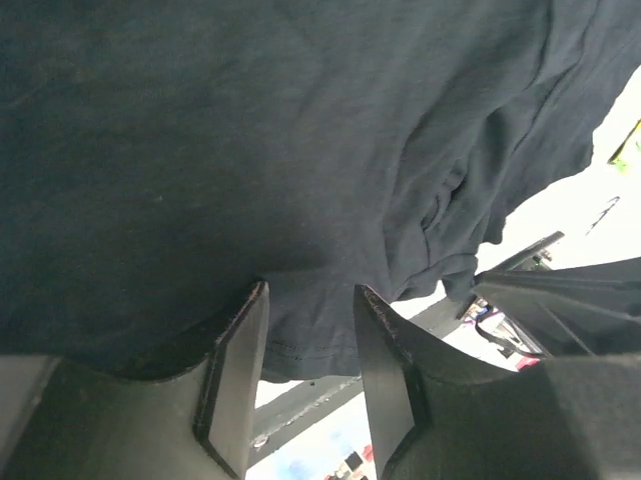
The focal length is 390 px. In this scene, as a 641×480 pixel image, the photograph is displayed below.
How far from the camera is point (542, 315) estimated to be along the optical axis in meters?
0.239

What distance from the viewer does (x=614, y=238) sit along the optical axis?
2.101 feet

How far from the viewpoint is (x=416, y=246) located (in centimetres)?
17.8

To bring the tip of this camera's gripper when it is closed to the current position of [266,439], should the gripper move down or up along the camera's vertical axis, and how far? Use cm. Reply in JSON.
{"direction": "down", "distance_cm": 13.2}

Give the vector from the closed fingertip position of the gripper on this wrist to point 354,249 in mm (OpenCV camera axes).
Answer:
(17, -16, 1)

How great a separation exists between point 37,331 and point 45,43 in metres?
0.070

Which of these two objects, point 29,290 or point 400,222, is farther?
point 400,222

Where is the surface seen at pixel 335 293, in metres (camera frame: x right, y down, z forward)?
(0.009, 0.021, 0.163)

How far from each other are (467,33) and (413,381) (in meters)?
0.104

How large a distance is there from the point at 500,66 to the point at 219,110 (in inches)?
3.58

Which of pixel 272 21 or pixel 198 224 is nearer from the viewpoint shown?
pixel 272 21

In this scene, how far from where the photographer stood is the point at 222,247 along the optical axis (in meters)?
0.117

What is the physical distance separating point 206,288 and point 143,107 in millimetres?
61

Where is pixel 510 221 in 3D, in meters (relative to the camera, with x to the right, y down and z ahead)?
(0.162, -0.018, 0.321)

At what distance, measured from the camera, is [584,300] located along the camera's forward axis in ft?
0.708

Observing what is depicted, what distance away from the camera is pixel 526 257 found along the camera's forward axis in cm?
45.2

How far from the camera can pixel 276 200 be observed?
0.379 ft

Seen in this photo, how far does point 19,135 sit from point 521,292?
0.809ft

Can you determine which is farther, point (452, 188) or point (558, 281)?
point (558, 281)

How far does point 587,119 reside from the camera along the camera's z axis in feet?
0.695

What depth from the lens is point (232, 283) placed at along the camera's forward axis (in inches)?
5.08

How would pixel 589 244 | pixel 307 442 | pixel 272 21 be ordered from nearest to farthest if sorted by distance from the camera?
pixel 272 21, pixel 307 442, pixel 589 244

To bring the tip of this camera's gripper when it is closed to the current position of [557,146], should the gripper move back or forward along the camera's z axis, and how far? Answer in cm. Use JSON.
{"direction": "forward", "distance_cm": 6.3}

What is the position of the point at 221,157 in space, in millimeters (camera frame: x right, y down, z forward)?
(-22, -21, 97)

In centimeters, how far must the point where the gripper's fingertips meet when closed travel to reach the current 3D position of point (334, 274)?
1.3

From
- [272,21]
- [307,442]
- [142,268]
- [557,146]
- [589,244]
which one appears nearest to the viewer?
[272,21]

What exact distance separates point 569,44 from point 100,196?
0.505 feet
